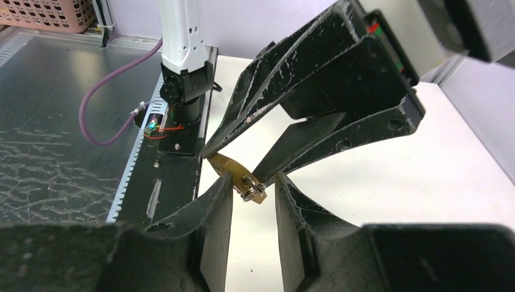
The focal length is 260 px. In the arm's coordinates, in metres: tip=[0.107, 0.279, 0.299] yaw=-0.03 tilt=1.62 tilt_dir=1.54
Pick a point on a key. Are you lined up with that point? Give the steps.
Key: pixel (249, 186)
Spot straight below the gripper: (251, 184)
Error right in the image ≈ -0.001 m
Error up in the image ≈ -0.001 m
Image right, in the arm's axes = (cos(yaw), sin(yaw)) = (cos(-0.03), sin(-0.03)) = (1.000, -0.030)
Image up, in the arm's axes = (-sin(yaw), cos(yaw)) = (0.030, 1.000)
Move = error right * image right + error up * image up = -0.001 * (1.000, -0.030) + (-0.001) * (0.030, 1.000) = (-0.001, -0.001) m
Target = tip + move = (0.107, 0.279) + (-0.001, -0.001) = (0.106, 0.278) m
Distance to move = sqrt((-0.001)^2 + (-0.001)^2) = 0.001 m
Lined up (within 0.02 m)? 0.001 < 0.02, so yes
